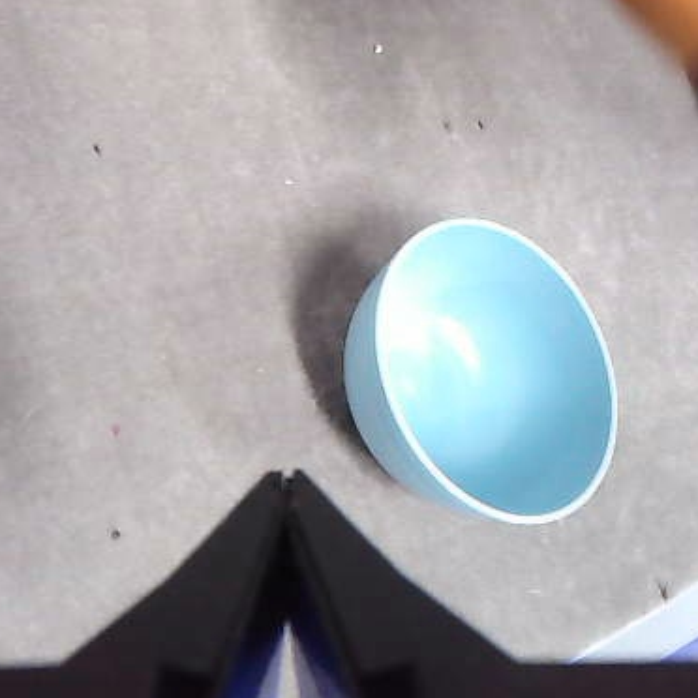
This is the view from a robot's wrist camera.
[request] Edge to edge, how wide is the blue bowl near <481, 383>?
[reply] Around 117 mm.
